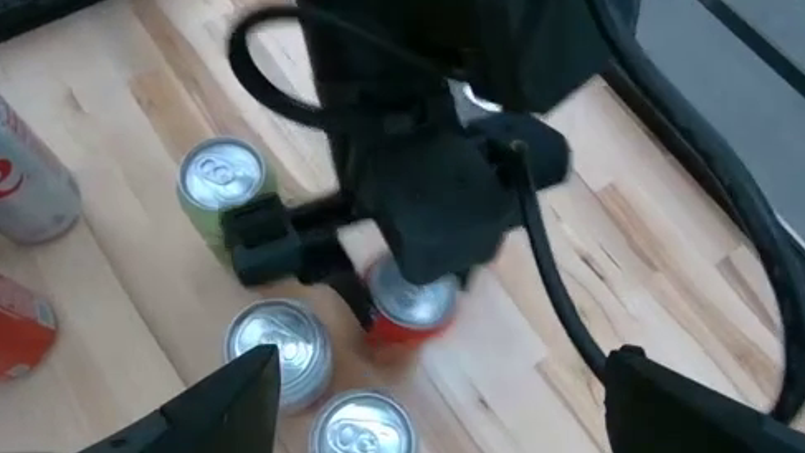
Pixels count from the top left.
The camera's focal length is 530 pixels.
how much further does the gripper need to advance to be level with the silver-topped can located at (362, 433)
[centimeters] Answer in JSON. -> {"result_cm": 15.3}
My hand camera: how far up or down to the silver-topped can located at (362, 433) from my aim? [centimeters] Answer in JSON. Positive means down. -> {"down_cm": 13.0}
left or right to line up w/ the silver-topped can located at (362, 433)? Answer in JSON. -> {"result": "left"}
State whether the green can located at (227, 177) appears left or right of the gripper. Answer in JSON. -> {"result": "left"}
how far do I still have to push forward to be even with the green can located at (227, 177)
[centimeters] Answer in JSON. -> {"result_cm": 24.8}
